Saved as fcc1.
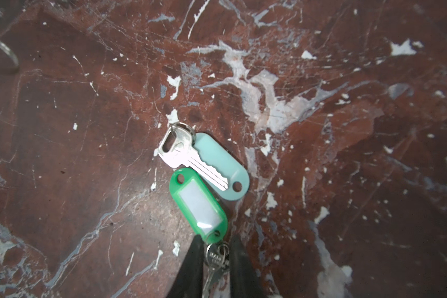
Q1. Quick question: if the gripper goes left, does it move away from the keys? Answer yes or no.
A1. No.

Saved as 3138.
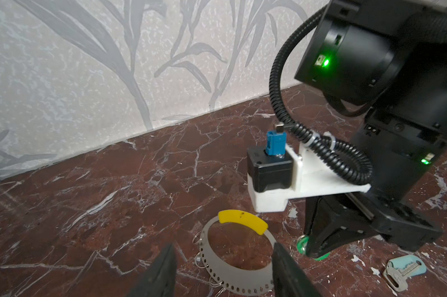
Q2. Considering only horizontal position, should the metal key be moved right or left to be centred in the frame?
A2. Left.

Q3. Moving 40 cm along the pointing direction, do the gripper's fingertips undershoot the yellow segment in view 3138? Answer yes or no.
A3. No.

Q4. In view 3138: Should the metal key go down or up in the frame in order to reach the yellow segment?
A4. Up.

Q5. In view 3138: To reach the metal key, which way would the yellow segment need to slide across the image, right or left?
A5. Right.

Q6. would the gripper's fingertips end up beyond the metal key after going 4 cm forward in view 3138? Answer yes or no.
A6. No.

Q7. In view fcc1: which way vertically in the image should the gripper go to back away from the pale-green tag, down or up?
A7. Down.

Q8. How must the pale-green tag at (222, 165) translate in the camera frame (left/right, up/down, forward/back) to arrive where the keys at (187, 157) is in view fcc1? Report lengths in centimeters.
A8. 2.3 cm left; 0.4 cm up; 0.4 cm forward.

